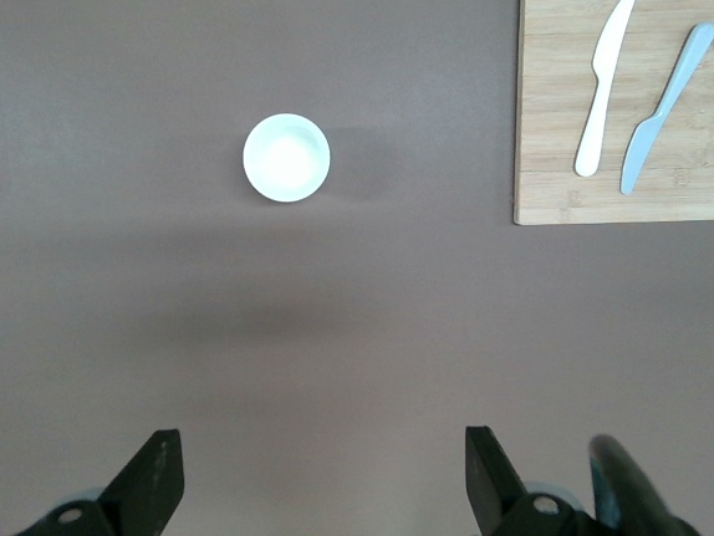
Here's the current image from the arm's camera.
The 3D distance between the point at 704,478 and the wooden cutting board at 632,97 comes to 18.0in.
The point at 434,470 is at a depth of 22.6in.
The camera is separated from the point at 36,60 by 18.8in.
The segment joining the point at 491,396 and the point at 642,178 has a length of 11.1in.
